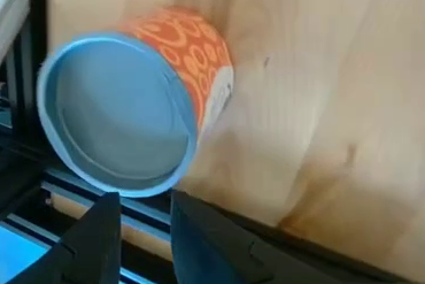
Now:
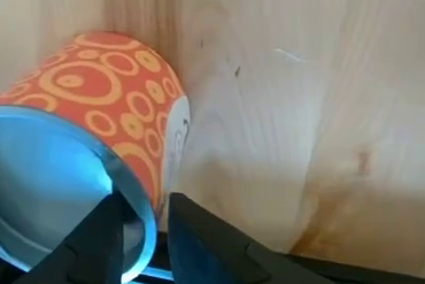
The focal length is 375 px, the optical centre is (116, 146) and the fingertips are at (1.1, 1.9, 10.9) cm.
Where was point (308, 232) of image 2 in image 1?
[295, 211]
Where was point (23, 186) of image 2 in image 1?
[98, 108]
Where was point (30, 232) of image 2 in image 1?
[89, 151]
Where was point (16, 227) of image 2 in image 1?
[80, 144]
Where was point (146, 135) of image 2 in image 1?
[200, 76]
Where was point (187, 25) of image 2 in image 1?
[236, 17]
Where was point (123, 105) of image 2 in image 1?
[187, 50]
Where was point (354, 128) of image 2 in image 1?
[348, 124]
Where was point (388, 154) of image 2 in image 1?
[371, 151]
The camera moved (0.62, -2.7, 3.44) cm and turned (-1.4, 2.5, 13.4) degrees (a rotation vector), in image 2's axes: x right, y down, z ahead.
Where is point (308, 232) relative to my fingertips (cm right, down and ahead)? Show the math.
Same point in image 1: (295, 211)
Lens distortion: small
Without the rotation = (295, 211) rotated by (1.4, -2.5, -13.4) degrees = (284, 160)
Disparity in y = 160 - 232 = -72 px
Pixels from centre = 160 - 146 = 14 px
Depth = (focal length · move down - pixels from centre · move ahead) / disparity = (375 · (-2.7) - 14 · 3.44) / (-72) = (-1012.5 - 48.16) / (-72) = -1060.66 / (-72) = 14.7 cm
Right of the camera = (x - centre x) · depth / focal length = (308 - 116) · 14.7 / 375 = 7.5 cm
Down from the camera = (y - centre y) · depth / focal length = (232 - 146) · 14.7 / 375 = 3.4 cm
From the fingertips = (right, down, depth) - fingertips = (7.5, 3.4, 14.7) - (1.1, 1.9, 10.9) = (6.4, 1.5, 3.8) cm
Between the fingers? no
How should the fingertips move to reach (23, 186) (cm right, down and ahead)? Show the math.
Same point in image 1: (98, 108)
Lens distortion: small
Without the rotation = (98, 108) rotated by (1.4, -2.5, -13.4) degrees = (72, 106)
Disparity in y = 106 - 186 = -80 px
Pixels from centre = 106 - 146 = -40 px
Depth = (focal length · move down - pixels from centre · move ahead) / disparity = (375 · (-2.7) - (-40) · 3.44) / (-80) = (-1012.5 - (-137.6)) / (-80) = -874.9 / (-80) = 10.9 cm
Right of the camera = (x - centre x) · depth / focal length = (23 - 116) · 10.9 / 375 = -2.7 cm
Down from the camera = (y - centre y) · depth / focal length = (186 - 146) · 10.9 / 375 = 1.2 cm
From the fingertips = (right, down, depth) - fingertips = (-2.7, 1.2, 10.9) - (1.1, 1.9, 10.9) = (-3.8, -0.7, 0.0) cm
Between the fingers? maybe
